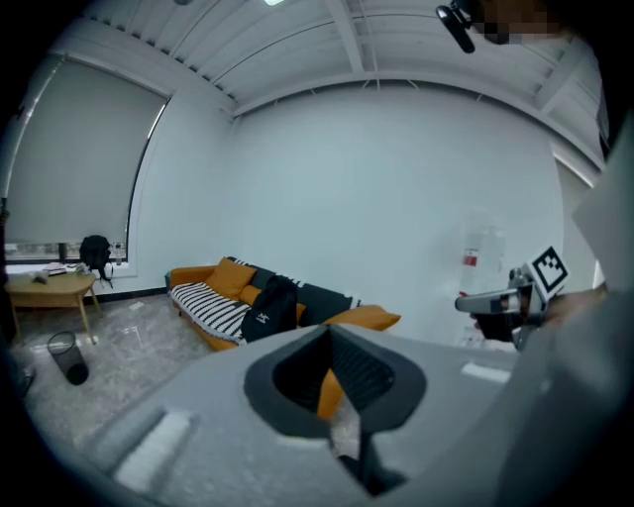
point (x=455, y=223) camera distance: 1.0 metres
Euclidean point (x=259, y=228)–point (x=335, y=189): 0.9 metres
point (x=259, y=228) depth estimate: 1.5 metres
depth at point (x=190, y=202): 1.7 metres
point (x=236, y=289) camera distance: 1.3 metres
